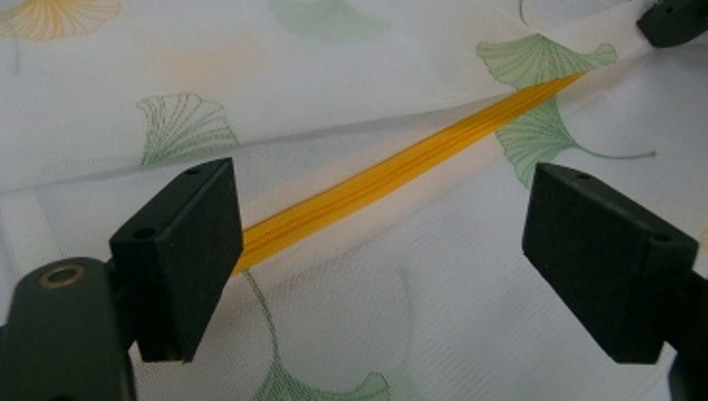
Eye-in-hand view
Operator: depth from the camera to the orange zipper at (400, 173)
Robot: About 14.7 centimeters.
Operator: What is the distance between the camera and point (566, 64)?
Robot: Point (566, 64) sits about 18.1 centimeters away.
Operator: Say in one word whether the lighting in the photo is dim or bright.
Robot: Dim
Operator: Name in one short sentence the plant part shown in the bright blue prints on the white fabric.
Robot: The prints are not bright blue; they are mostly green leaves, with some orange.
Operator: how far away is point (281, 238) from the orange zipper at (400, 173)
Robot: That's roughly 4.8 centimeters.
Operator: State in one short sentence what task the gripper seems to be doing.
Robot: The gripper seems to be approaching a zipper on patterned fabric, perhaps to open or close it.
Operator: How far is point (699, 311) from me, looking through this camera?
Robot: Roughly 6.6 centimeters.
